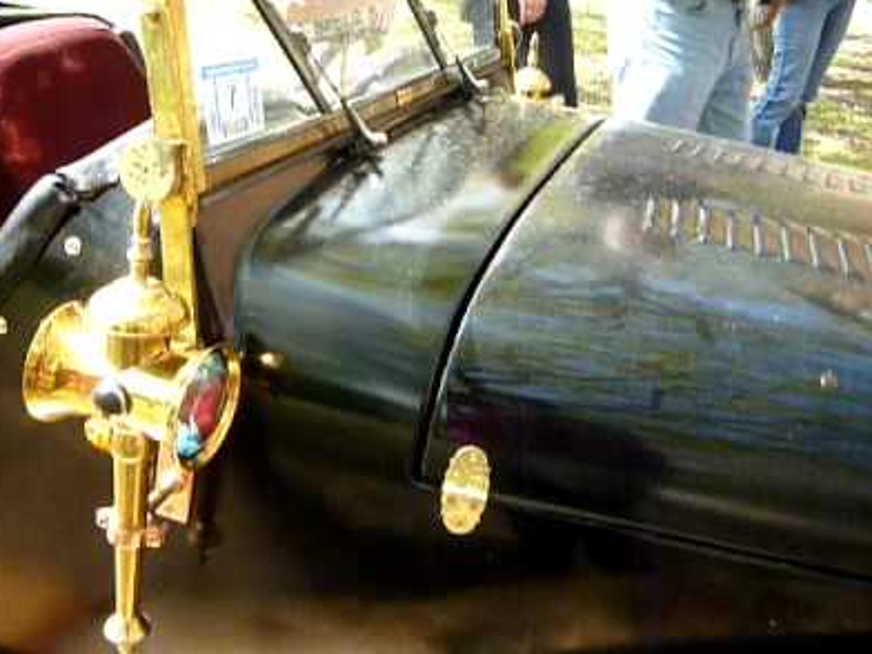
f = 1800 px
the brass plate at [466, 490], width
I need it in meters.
0.06 metres wide.

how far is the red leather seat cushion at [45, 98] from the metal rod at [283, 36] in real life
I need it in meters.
I'd say 1.08 metres.

